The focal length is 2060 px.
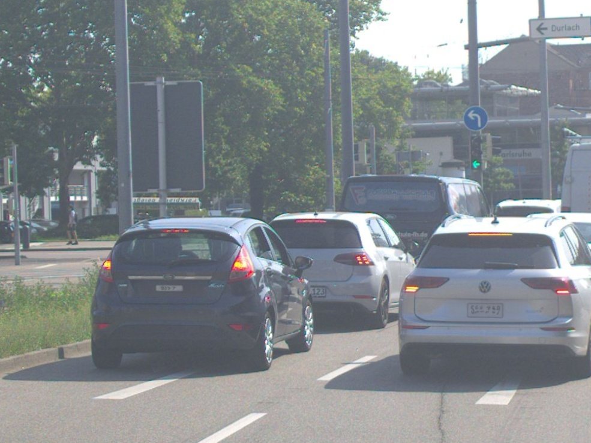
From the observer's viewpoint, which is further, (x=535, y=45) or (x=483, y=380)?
(x=535, y=45)

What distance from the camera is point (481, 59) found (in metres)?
49.1

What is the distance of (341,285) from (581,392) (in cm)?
796

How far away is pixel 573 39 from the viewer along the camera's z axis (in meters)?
48.6

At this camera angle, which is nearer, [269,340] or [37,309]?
[269,340]

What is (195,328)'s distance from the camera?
18766 mm

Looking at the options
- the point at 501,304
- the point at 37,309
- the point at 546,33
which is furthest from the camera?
the point at 546,33

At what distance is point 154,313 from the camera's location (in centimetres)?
1892

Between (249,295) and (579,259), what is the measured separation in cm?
304

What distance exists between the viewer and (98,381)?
18085 millimetres

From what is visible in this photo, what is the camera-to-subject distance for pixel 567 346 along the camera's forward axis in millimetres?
17548

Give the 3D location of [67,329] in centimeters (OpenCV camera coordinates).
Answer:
(-231, 109, 2090)

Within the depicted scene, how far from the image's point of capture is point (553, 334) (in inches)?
689

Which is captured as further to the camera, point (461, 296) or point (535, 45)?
point (535, 45)

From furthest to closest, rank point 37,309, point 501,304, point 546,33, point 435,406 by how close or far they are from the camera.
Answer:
point 546,33, point 37,309, point 501,304, point 435,406

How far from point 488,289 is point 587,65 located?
31.9m

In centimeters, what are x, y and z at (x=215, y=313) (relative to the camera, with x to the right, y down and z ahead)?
(-73, 83, 1874)

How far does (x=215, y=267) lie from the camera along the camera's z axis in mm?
18843

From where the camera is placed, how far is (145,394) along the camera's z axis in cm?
1680

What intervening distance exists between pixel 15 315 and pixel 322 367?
3831mm

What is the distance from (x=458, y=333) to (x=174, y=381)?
101 inches

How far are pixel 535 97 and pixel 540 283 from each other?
31691 millimetres

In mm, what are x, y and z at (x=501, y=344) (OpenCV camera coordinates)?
(1764, 1047, 17617)
